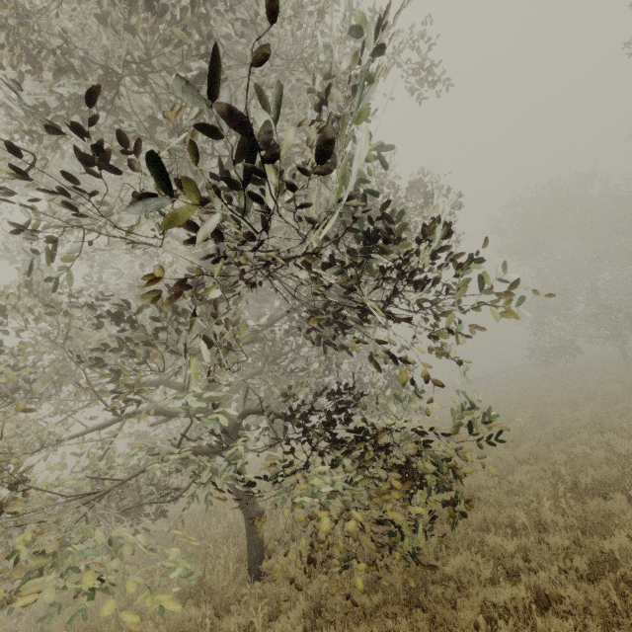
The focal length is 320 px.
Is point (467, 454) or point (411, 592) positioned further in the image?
point (411, 592)

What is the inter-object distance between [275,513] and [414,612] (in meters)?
5.78

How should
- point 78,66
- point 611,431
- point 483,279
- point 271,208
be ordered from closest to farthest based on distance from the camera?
1. point 271,208
2. point 483,279
3. point 78,66
4. point 611,431

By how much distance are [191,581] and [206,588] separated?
415 centimetres

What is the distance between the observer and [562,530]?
5609 millimetres

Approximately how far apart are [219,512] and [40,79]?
1165 centimetres

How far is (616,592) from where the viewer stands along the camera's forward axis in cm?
386

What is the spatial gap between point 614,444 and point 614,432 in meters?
1.73

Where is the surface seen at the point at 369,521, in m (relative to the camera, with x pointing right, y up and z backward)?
(0.65, -2.49, -3.83)

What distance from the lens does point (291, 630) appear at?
15.3 ft

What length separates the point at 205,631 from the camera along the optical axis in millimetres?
5281

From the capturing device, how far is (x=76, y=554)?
3199 mm

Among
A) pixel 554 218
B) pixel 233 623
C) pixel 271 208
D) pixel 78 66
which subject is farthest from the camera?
pixel 554 218

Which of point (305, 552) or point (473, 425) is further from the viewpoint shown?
point (305, 552)

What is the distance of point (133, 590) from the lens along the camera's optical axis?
2801 millimetres

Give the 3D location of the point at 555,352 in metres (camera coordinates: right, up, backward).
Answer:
(20.98, -3.16, -27.69)

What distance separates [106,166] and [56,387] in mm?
5280

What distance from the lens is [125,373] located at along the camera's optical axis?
433 cm

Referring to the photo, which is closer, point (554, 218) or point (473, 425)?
point (473, 425)

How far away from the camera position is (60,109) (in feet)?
15.1

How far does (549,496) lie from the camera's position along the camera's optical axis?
22.7ft

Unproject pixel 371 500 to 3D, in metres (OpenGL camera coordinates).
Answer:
(0.69, -2.27, -3.89)

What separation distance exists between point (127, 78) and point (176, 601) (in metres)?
7.64
